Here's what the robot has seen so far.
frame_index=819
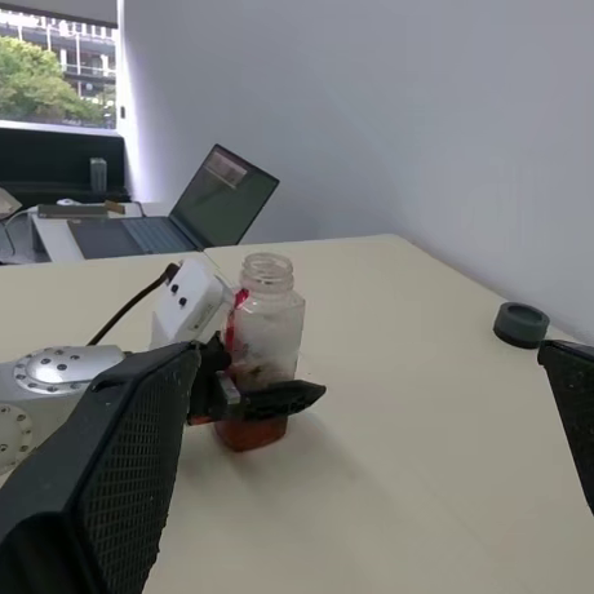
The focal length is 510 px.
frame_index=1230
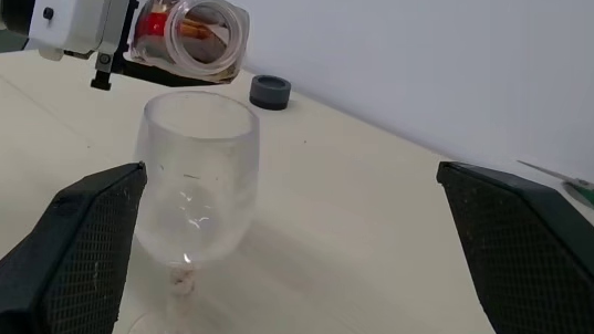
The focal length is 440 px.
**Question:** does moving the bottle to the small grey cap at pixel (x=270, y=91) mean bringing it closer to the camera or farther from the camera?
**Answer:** Farther

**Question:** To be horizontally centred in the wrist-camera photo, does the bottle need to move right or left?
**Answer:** Right

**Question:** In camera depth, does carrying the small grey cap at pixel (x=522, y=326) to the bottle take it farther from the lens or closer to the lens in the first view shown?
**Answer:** Closer

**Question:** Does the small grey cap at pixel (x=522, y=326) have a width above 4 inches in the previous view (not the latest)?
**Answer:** No

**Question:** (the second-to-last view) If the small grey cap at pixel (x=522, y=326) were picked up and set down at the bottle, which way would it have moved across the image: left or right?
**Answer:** Left

